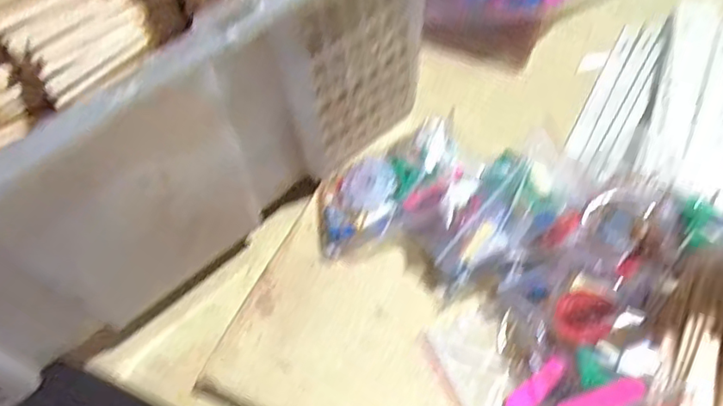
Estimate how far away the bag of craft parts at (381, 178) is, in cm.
40.7
